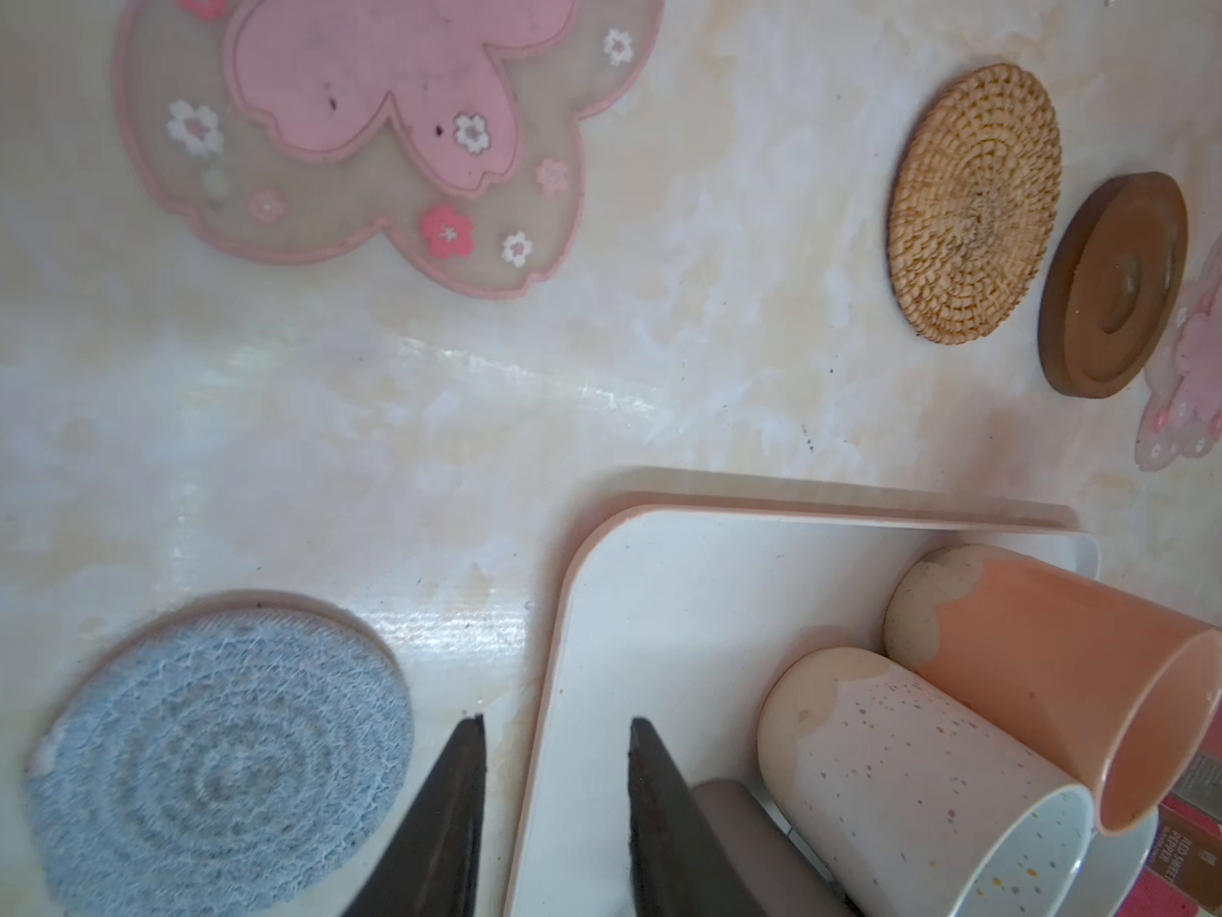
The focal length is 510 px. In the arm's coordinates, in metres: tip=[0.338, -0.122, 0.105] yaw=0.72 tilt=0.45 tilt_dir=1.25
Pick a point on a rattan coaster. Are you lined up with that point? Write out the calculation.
Rattan coaster: pixel (975, 196)
Where the gripper would land: (456, 542)
Gap right in the picture ≈ 0.232 m
Gap up in the picture ≈ 0.118 m
Picture right, in the arm's axes = (cos(yaw), sin(yaw)) = (cos(0.72), sin(0.72)) = (0.752, 0.659)
Picture up, in the arm's axes = (-sin(yaw), cos(yaw)) = (-0.659, 0.752)
Move = gap right · picture right + gap up · picture up = 0.232 · (0.752, 0.659) + 0.118 · (-0.659, 0.752) = (0.097, 0.242) m
New position = tip + move = (0.338, -0.122) + (0.097, 0.242) = (0.435, 0.120) m
Length of the move = √(0.097² + 0.242²) = 0.261 m
Lined up (within 0.02 m)? 0.261 ≥ 0.02, so no
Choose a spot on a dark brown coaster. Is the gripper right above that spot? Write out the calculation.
Dark brown coaster: pixel (1113, 281)
Where the gripper would land: (456, 542)
Gap right in the picture ≈ 0.356 m
Gap up in the picture ≈ 0.086 m
Picture right, in the arm's axes = (cos(yaw), sin(yaw)) = (cos(0.72), sin(0.72)) = (0.752, 0.659)
Picture up, in the arm's axes = (-sin(yaw), cos(yaw)) = (-0.659, 0.752)
Move = gap right · picture right + gap up · picture up = 0.356 · (0.752, 0.659) + 0.086 · (-0.659, 0.752) = (0.211, 0.299) m
New position = tip + move = (0.338, -0.122) + (0.211, 0.299) = (0.549, 0.177) m
Length of the move = √(0.211² + 0.299²) = 0.366 m
Lined up (within 0.02 m)? 0.366 ≥ 0.02, so no
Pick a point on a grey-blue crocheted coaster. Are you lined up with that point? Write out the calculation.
Grey-blue crocheted coaster: pixel (222, 762)
Where the gripper would land: (456, 542)
Gap right in the picture ≈ -0.078 m
Gap up in the picture ≈ -0.059 m
Picture right, in the arm's axes = (cos(yaw), sin(yaw)) = (cos(0.72), sin(0.72)) = (0.752, 0.659)
Picture up, in the arm's axes = (-sin(yaw), cos(yaw)) = (-0.659, 0.752)
Move = gap right · picture right + gap up · picture up = -0.078 · (0.752, 0.659) + (-0.059) · (-0.659, 0.752) = (-0.020, -0.096) m
New position = tip + move = (0.338, -0.122) + (-0.020, -0.096) = (0.318, -0.218) m
Length of the move = √((-0.020)² + (-0.096)²) = 0.098 m
Lined up (within 0.02 m)? 0.098 ≥ 0.02, so no
